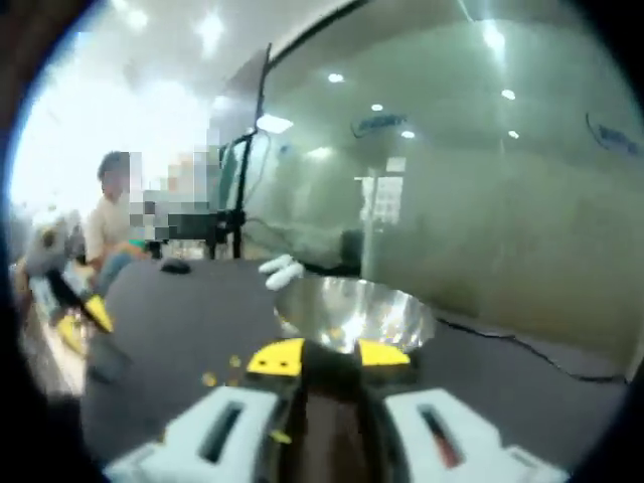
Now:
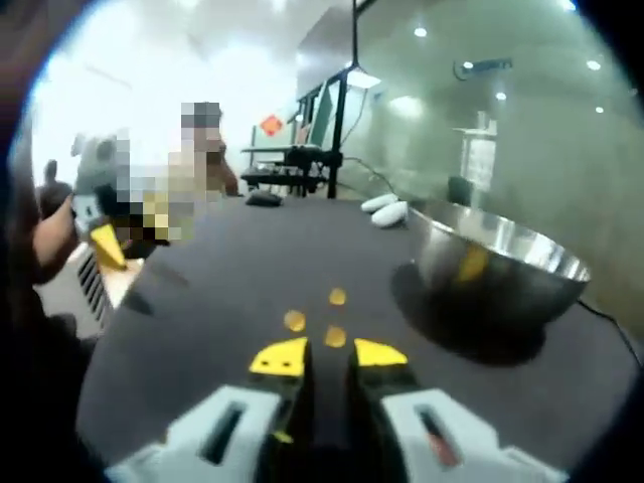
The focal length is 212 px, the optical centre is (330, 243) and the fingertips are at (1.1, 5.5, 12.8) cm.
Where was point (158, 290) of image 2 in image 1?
[107, 361]
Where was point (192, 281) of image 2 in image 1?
[130, 353]
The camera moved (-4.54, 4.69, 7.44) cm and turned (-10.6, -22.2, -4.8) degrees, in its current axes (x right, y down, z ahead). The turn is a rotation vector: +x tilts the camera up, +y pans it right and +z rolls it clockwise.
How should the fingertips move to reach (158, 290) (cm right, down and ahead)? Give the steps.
Same point in image 1: (107, 361)
Lens distortion: too large to triangulate
Depth ≈ 15.8 cm
Right of the camera ≈ -17.4 cm
Down from the camera ≈ 4.8 cm
Offset = (right, down, depth) − fingertips = (-17.4, 4.8, 15.8) − (1.1, 5.5, 12.8) = (-18.5, -0.7, 3.0) cm
Is that point where the fingertips would close? no
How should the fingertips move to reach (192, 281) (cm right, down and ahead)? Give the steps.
Same point in image 1: (130, 353)
Lens distortion: too large to triangulate
Depth ≈ 18.6 cm
Right of the camera ≈ -14.5 cm
Down from the camera ≈ 4.0 cm
Offset = (right, down, depth) − fingertips = (-14.5, 4.0, 18.6) − (1.1, 5.5, 12.8) = (-15.6, -1.5, 5.8) cm
Is that point where the fingertips would close? no
